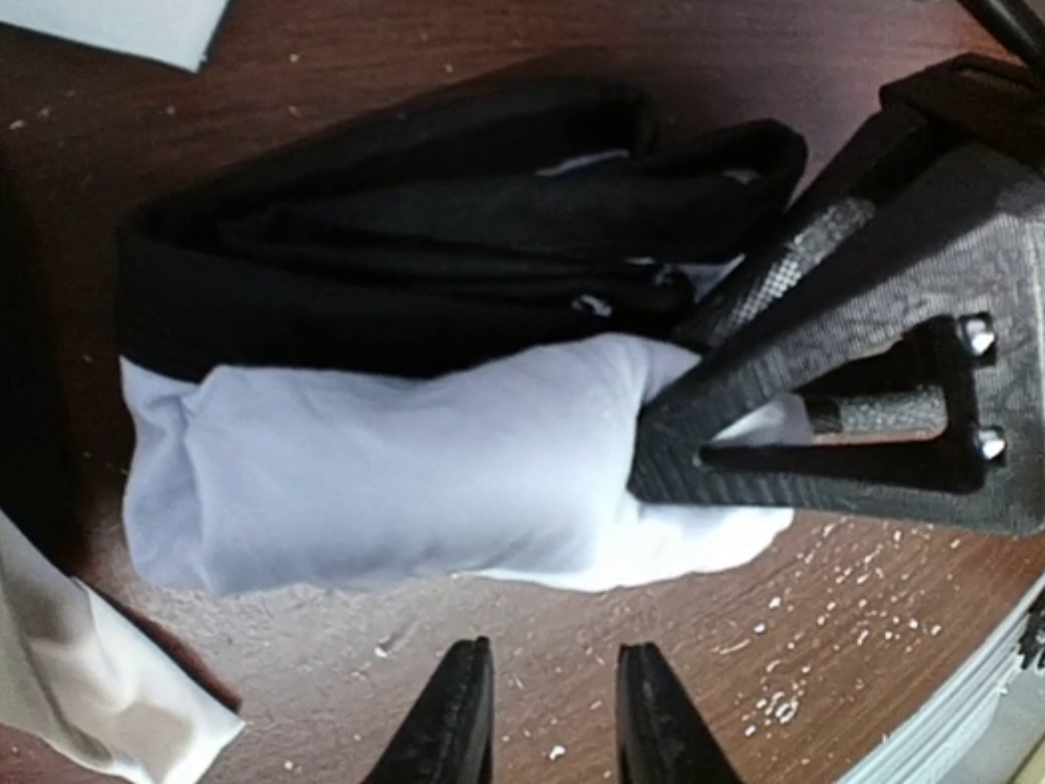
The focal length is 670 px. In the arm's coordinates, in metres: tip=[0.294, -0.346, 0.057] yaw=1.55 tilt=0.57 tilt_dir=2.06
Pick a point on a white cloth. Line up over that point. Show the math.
White cloth: at (278, 475)
Spot straight below the gripper: (449, 544)
Gap right in the picture ≈ -0.036 m
Gap up in the picture ≈ 0.038 m
Picture right, in the arm's axes = (cos(yaw), sin(yaw)) = (cos(1.55), sin(1.55)) = (0.021, 1.000)
Picture up, in the arm's axes = (-sin(yaw), cos(yaw)) = (-1.000, 0.021)
Move = gap right × picture right + gap up × picture up = -0.036 × (0.021, 1.000) + 0.038 × (-1.000, 0.021) = (-0.039, -0.035) m
New position = tip + move = (0.294, -0.346) + (-0.039, -0.035) = (0.255, -0.381) m
Distance to move = √((-0.039)² + (-0.035)²) = 0.052 m
Lined up before the move (within 0.02 m)? 0.052 ≥ 0.02, so no
